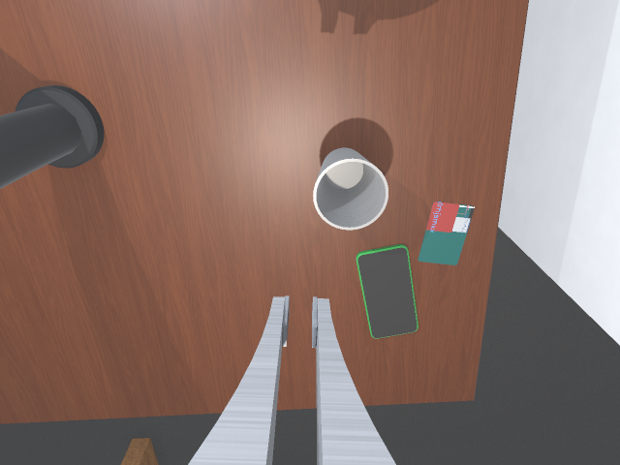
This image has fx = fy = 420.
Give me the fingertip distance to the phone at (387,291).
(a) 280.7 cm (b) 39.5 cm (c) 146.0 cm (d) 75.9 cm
b
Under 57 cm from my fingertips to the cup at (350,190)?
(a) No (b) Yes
b
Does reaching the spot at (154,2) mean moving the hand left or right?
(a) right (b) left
b
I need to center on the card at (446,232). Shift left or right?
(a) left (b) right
b
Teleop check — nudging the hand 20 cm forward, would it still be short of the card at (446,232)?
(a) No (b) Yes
b
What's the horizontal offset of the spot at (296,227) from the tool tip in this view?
left 1.4 cm
